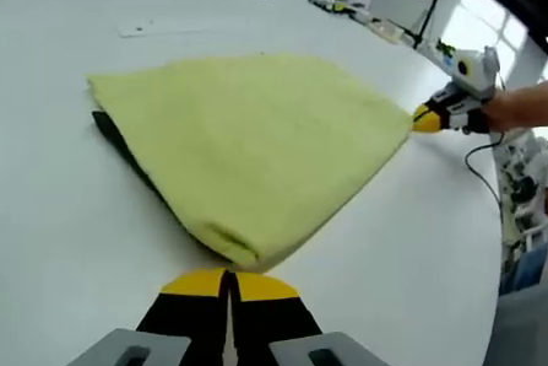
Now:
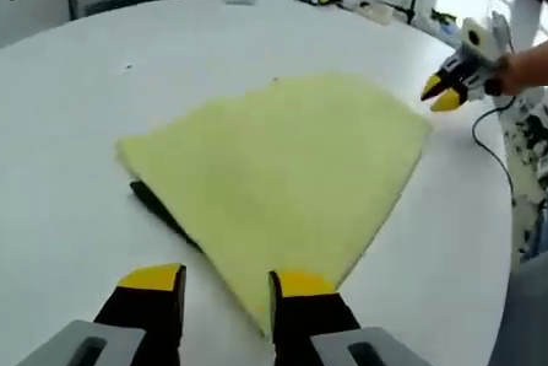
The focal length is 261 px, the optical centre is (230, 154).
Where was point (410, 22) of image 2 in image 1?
[416, 47]
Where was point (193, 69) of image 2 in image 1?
[200, 44]
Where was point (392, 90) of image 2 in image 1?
[399, 107]
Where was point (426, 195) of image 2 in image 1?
[427, 218]
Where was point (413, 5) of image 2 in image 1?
[422, 32]
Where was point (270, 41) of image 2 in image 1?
[282, 34]
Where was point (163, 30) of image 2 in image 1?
[173, 2]
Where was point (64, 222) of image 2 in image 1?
[30, 185]
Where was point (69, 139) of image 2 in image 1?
[53, 92]
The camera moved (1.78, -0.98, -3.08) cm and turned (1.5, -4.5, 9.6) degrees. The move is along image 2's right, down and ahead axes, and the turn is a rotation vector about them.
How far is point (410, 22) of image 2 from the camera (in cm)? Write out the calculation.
Same point in image 1: (416, 47)
Lens distortion: too large to triangulate
Estimated depth ≈ 155.5 cm
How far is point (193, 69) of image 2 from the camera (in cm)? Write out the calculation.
Same point in image 1: (200, 44)
Lens distortion: too large to triangulate
Estimated depth ≈ 38.5 cm
